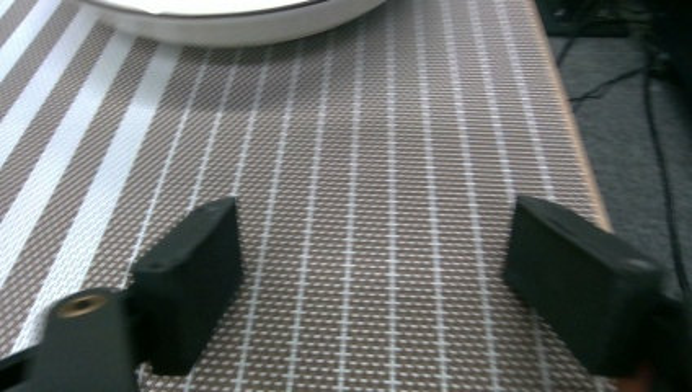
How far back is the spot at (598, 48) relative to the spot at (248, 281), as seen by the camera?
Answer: 40.6 inches
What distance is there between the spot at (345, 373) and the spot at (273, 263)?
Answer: 1.4 inches
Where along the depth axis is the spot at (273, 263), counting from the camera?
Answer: 4.1 inches
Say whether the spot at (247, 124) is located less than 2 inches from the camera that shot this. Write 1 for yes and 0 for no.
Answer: 0
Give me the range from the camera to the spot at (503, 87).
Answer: 5.4 inches
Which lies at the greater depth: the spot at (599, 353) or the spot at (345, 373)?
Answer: the spot at (345, 373)
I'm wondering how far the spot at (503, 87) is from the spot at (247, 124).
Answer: 3.9 inches
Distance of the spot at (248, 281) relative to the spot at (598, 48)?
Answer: 56.0 inches
